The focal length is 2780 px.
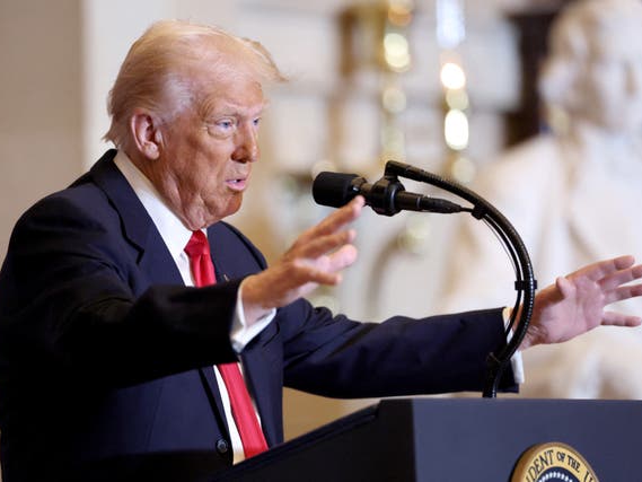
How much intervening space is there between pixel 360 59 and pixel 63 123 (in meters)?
2.68

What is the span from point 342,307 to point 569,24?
4.88ft

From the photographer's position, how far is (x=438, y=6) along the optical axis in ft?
38.7

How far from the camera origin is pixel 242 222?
10.5m

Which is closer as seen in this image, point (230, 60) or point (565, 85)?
point (230, 60)

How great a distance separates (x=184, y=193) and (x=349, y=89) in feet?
20.8

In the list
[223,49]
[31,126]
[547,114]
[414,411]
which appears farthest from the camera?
[547,114]

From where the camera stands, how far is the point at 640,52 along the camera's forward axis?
10.3 m

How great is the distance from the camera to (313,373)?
5.44 m

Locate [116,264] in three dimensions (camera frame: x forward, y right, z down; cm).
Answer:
(462, -34, 4)

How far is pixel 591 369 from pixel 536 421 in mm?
4679

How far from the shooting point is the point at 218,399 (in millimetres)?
4809

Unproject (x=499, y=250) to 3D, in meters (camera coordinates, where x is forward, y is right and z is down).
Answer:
(9.51, 0.61, 0.03)

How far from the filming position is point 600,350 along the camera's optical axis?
887 cm

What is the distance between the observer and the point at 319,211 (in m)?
11.0

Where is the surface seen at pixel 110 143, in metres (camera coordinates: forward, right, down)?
(8.96, -0.68, -0.31)

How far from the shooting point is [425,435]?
3849mm

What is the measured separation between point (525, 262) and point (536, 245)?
537cm

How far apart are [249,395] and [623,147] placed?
221 inches

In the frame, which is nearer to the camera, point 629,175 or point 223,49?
point 223,49

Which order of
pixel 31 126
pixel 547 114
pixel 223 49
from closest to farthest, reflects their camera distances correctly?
pixel 223 49 → pixel 31 126 → pixel 547 114

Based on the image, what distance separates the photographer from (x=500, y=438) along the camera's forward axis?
4.05m

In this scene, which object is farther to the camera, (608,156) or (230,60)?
(608,156)
